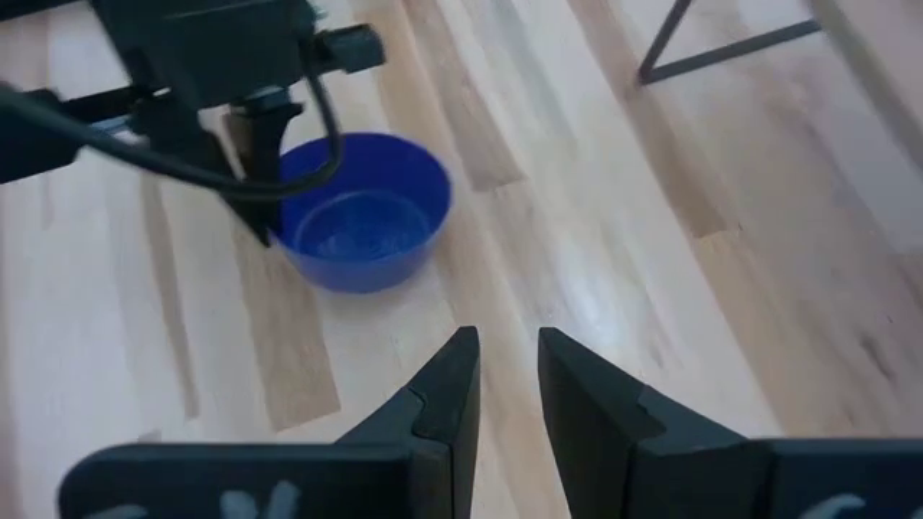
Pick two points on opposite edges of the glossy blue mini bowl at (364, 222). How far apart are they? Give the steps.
True size ≈ 11.3 cm
Edges: (310, 279), (427, 151)
Size in the image = sqrt((427 - 310)^2 + (279 - 151)^2) = 173 px
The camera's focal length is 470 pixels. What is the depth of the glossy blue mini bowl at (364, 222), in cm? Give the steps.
Depth = focal length * true size / size in the image = 470 * 11.3 / 173 = 30.7 cm
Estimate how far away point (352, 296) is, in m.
0.324
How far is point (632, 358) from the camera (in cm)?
30.8
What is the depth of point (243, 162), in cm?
24.5
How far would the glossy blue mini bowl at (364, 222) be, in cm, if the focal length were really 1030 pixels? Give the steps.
Depth = focal length * true size / size in the image = 1030 * 11.3 / 173 = 67.3 cm
